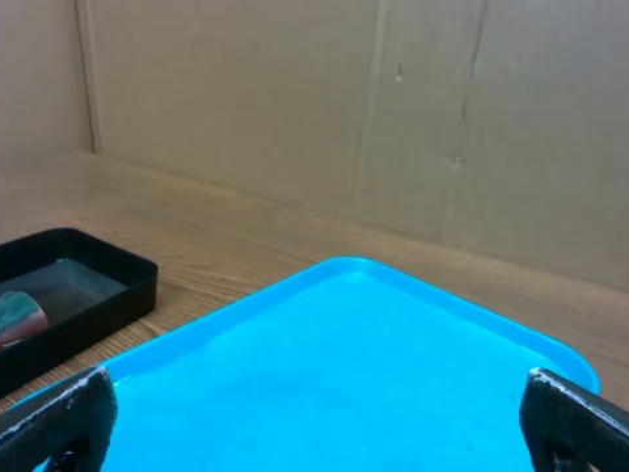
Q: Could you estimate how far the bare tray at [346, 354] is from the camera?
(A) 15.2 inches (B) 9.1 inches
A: (A)
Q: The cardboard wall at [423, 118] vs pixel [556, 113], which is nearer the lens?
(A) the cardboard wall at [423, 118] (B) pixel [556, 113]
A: (B)
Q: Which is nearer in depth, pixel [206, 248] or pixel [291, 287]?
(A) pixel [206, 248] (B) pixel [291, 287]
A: (B)
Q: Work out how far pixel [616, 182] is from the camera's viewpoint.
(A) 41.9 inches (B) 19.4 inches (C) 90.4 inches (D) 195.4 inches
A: (B)
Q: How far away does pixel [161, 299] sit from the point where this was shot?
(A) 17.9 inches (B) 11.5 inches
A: (A)
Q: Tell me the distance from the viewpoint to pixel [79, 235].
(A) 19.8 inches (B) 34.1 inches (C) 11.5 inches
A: (A)
